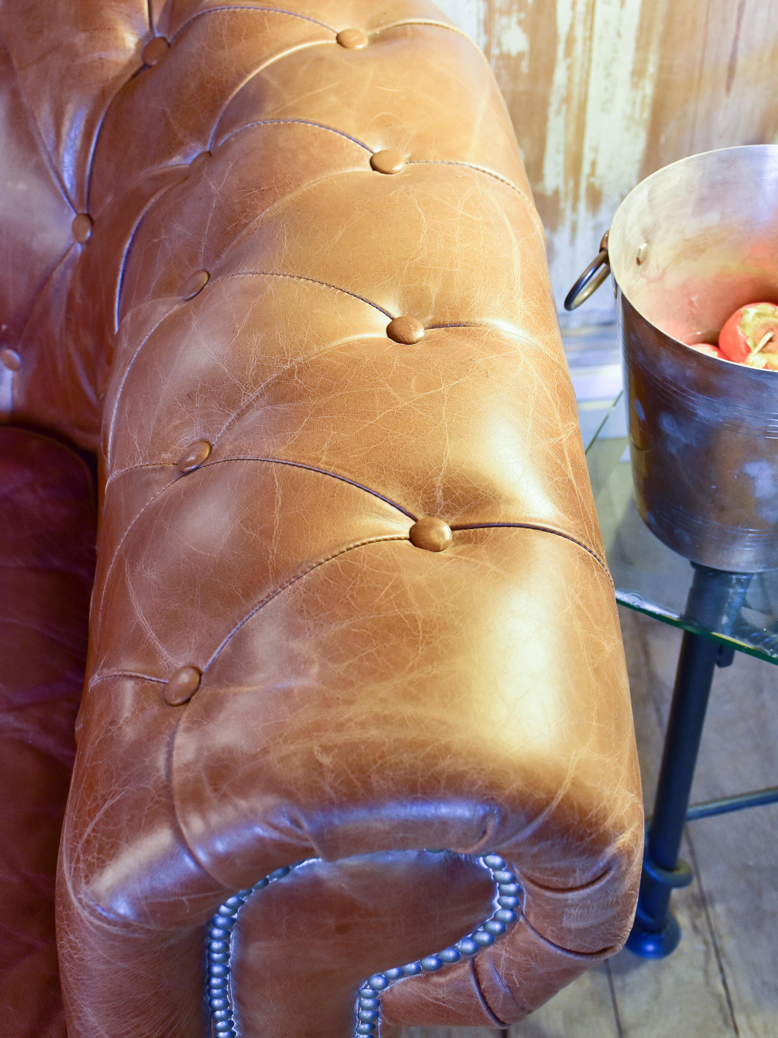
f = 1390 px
The bucket handle ring has a depth from the camera of 890 mm.
